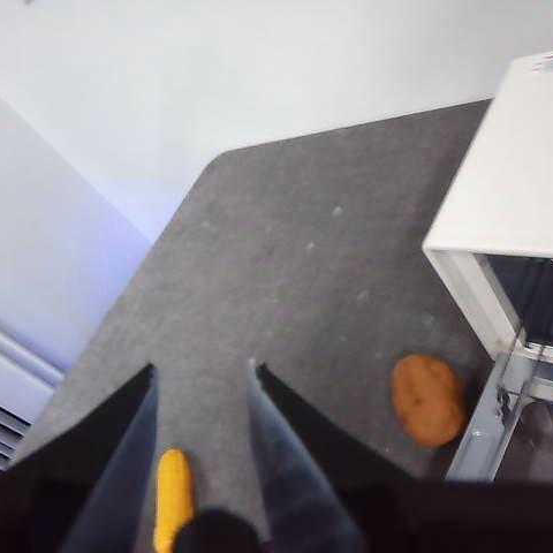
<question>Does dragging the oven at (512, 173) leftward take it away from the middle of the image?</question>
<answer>no</answer>
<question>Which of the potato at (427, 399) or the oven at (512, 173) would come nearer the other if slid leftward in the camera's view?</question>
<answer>the oven</answer>
